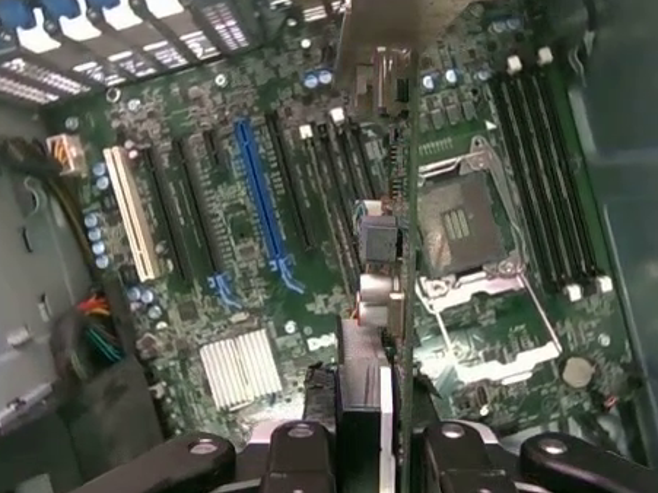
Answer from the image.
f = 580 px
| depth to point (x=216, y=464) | 3.8 in. |
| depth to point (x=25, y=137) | 13.4 in. |
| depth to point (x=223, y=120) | 14.4 in. |
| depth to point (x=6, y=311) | 11.2 in. |
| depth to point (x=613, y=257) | 14.3 in. |
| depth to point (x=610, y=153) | 13.1 in. |
